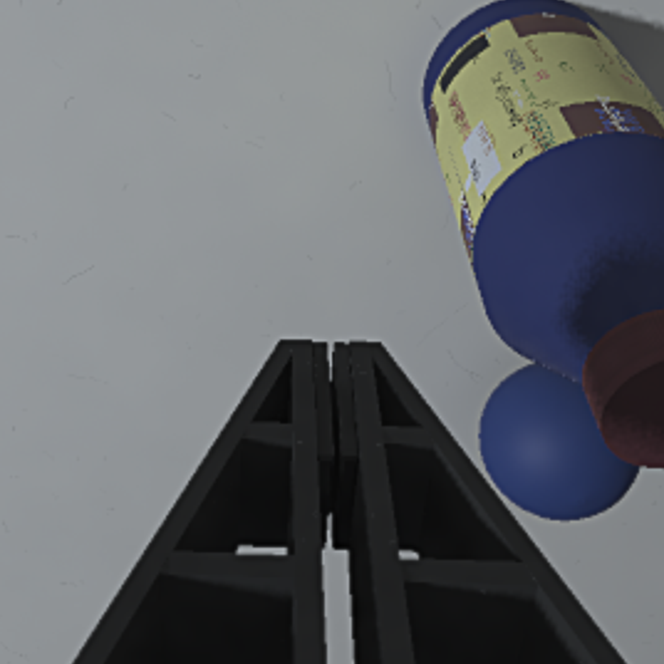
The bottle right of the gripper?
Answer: yes
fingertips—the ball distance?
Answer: around 19.7 cm
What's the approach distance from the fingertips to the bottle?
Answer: around 5.5 cm
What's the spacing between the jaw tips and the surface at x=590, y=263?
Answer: around 7.5 cm
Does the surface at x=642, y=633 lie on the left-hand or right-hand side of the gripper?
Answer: right
